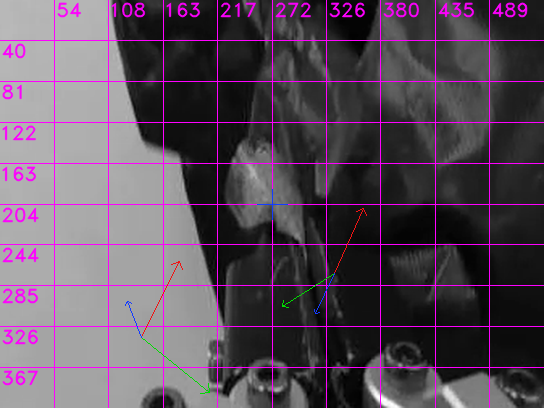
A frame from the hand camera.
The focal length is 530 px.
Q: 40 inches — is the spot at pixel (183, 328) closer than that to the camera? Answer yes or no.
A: yes
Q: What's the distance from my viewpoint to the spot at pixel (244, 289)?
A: approx. 4.6 inches
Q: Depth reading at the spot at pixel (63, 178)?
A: approx. 15.3 inches
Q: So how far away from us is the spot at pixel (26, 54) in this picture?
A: approx. 14.6 inches
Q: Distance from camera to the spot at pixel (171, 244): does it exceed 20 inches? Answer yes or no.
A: no
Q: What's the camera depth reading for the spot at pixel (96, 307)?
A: approx. 16.1 inches
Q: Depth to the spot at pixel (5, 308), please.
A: approx. 18.6 inches
